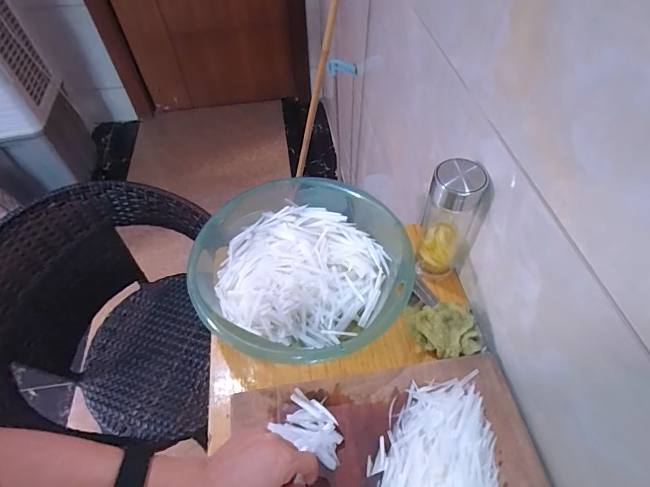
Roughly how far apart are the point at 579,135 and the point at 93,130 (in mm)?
2415

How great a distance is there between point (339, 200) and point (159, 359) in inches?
24.49

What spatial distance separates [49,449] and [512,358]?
0.499 metres

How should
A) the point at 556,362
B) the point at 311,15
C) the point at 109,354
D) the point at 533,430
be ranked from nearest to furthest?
1. the point at 556,362
2. the point at 533,430
3. the point at 109,354
4. the point at 311,15

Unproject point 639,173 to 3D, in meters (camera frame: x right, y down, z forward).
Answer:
(0.230, -0.051, 0.283)

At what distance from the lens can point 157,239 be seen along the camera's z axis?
162.2 cm

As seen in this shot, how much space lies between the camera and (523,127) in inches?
16.23

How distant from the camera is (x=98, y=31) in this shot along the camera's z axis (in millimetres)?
1961

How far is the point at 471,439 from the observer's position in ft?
1.438

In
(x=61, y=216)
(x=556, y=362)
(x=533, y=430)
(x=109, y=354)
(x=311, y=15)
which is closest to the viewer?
(x=556, y=362)

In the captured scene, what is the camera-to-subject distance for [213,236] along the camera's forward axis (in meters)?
0.589

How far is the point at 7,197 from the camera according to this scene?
144.7 centimetres

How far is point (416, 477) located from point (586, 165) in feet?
1.136

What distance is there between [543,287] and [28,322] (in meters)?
0.921

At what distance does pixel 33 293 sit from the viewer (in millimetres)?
810

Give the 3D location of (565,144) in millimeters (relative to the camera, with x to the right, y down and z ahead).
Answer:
(216, -89, 348)

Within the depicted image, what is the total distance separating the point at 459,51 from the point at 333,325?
16.77 inches

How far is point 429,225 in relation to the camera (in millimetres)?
593

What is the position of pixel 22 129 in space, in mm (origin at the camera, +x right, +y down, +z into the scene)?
(-1101, -415, 1412)

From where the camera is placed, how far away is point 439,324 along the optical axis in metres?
0.547

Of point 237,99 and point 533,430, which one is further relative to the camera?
point 237,99

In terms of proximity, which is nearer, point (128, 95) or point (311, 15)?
point (311, 15)

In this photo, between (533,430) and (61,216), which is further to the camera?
(61,216)
